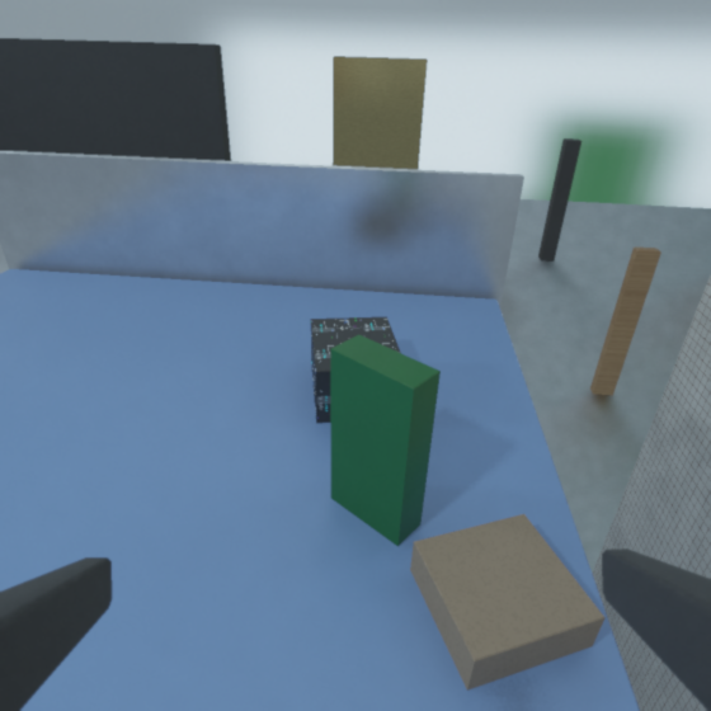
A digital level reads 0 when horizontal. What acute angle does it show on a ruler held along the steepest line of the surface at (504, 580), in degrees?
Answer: 0
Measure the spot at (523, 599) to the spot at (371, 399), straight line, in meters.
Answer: 0.171
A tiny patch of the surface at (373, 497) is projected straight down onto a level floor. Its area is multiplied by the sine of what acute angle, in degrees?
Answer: 0
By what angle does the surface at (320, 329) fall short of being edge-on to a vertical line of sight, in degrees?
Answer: 90
